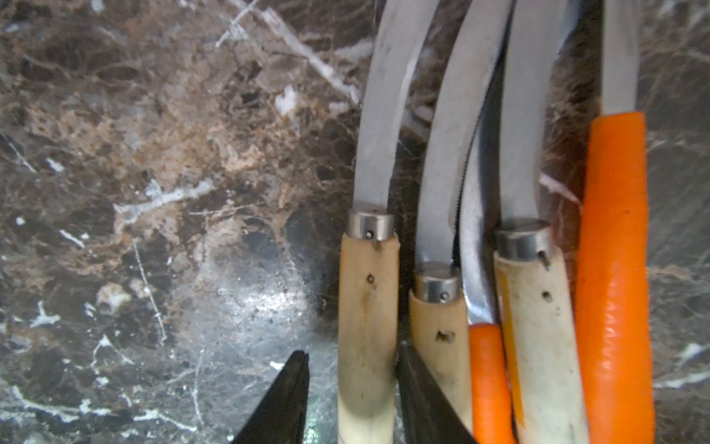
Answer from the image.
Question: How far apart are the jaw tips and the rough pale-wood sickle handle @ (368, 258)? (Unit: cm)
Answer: Approximately 4.3 cm

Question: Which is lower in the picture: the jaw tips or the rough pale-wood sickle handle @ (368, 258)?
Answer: The jaw tips

